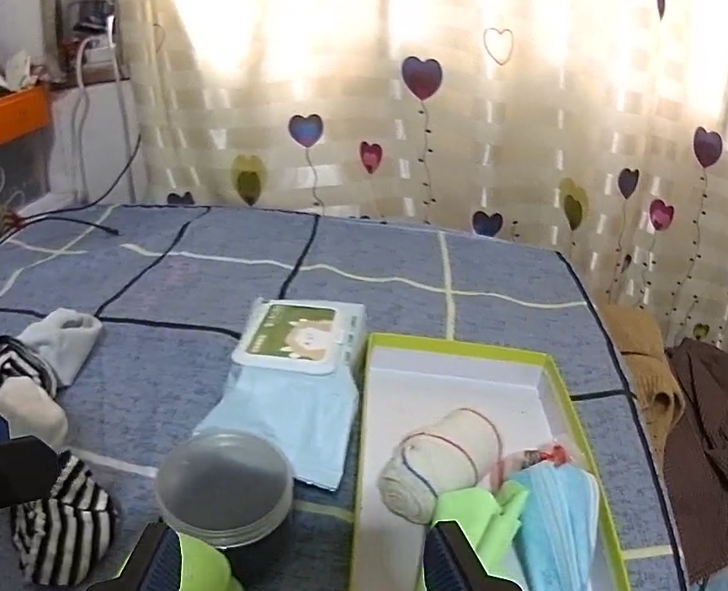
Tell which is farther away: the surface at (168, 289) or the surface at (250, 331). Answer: surface at (168, 289)
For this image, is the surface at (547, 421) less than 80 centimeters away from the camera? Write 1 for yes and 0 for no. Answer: 1
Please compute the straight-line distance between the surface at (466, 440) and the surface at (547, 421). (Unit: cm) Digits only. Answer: 12.7
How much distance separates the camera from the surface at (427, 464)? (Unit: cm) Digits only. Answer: 27.7
